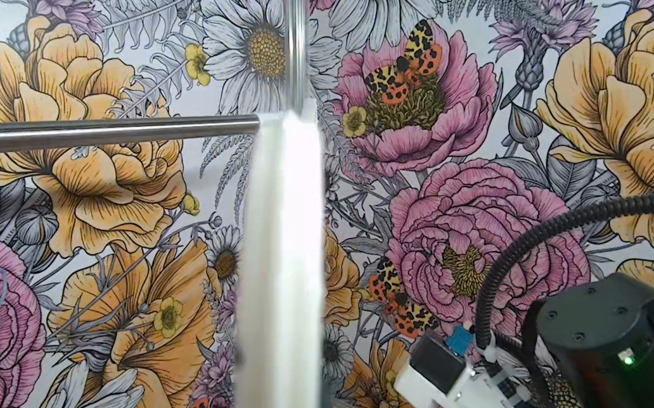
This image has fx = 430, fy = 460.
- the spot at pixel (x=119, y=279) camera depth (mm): 641
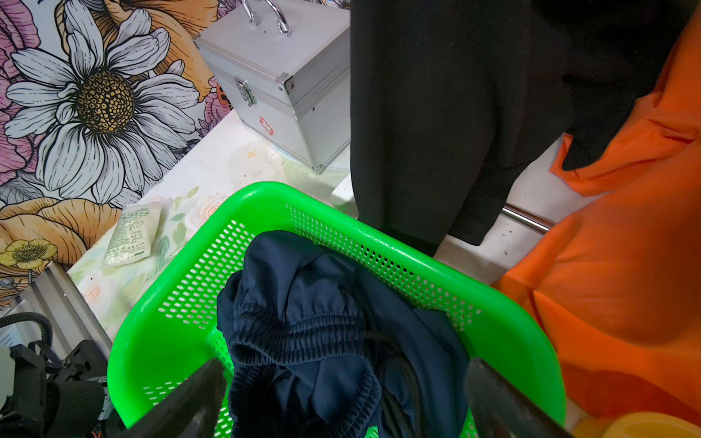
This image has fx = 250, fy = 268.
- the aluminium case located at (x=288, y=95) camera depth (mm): 313
